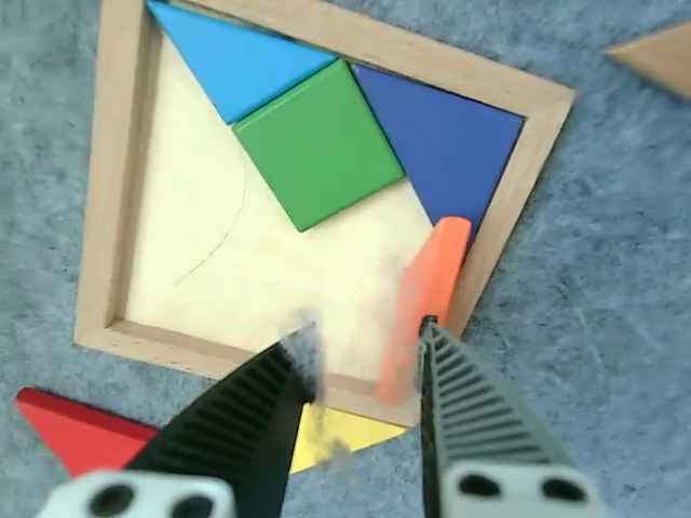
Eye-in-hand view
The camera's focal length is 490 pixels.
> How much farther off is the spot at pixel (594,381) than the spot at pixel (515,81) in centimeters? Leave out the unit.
5.3
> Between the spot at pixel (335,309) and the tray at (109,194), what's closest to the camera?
tray at (109,194)
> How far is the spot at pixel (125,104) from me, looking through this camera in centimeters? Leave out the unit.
12.2
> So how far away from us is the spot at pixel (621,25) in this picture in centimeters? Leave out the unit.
12.0
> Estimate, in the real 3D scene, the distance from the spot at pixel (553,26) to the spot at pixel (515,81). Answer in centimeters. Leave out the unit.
1.6
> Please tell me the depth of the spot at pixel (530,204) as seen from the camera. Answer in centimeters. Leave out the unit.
14.3
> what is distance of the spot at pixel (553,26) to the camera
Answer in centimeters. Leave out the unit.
12.0
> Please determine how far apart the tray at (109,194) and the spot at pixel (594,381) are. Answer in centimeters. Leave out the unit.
16.9
